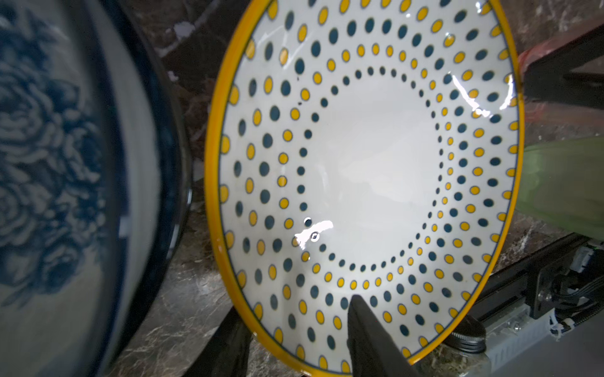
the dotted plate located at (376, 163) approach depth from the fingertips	7.0 centimetres
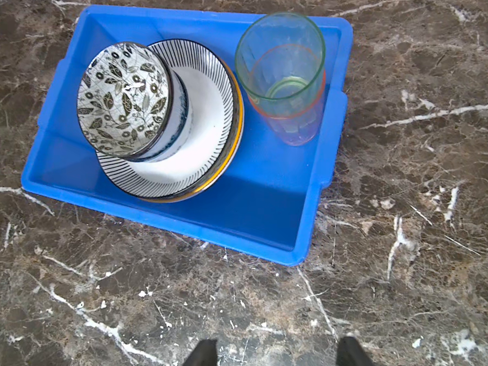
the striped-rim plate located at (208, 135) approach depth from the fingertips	30.2 centimetres
